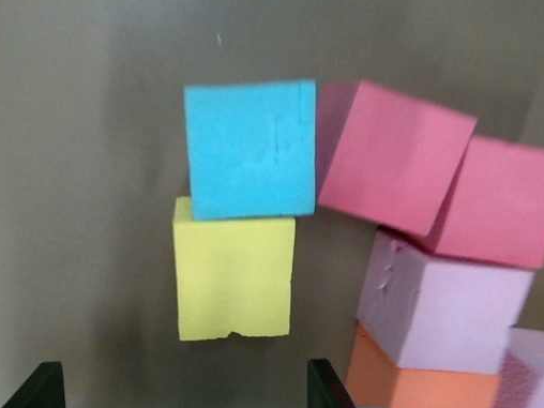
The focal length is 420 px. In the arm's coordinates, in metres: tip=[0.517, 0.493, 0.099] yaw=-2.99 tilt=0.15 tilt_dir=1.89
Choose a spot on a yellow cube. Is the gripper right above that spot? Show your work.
Yellow cube: pixel (232, 281)
Where the gripper would land: (188, 319)
Error right in the picture ≈ 0.021 m
Error up in the picture ≈ 0.020 m
Picture right, in the arm's axes = (cos(yaw), sin(yaw)) = (cos(-2.99), sin(-2.99)) = (-0.989, -0.151)
Picture up, in the arm's axes = (-sin(yaw), cos(yaw)) = (0.151, -0.989)
Move = error right * picture right + error up * picture up = 0.021 * (-0.989, -0.151) + 0.020 * (0.151, -0.989) = (-0.018, -0.023) m
Goal = tip + move = (0.517, 0.493) + (-0.018, -0.023) = (0.499, 0.470) m
Length of the move = sqrt((-0.018)^2 + (-0.023)^2) = 0.029 m
Lined up (within 0.02 m)? 0.029 >= 0.02, so no
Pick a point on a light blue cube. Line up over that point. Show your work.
Light blue cube: pixel (251, 148)
Where the gripper would land: (188, 319)
Error right in the picture ≈ 0.029 m
Error up in the picture ≈ 0.082 m
Picture right, in the arm's axes = (cos(yaw), sin(yaw)) = (cos(-2.99), sin(-2.99)) = (-0.989, -0.151)
Picture up, in the arm's axes = (-sin(yaw), cos(yaw)) = (0.151, -0.989)
Move = error right * picture right + error up * picture up = 0.029 * (-0.989, -0.151) + 0.082 * (0.151, -0.989) = (-0.016, -0.085) m
Goal = tip + move = (0.517, 0.493) + (-0.016, -0.085) = (0.501, 0.408) m
Length of the move = sqrt((-0.016)^2 + (-0.085)^2) = 0.086 m
Lined up already (within 0.02 m)? 0.086 >= 0.02, so no
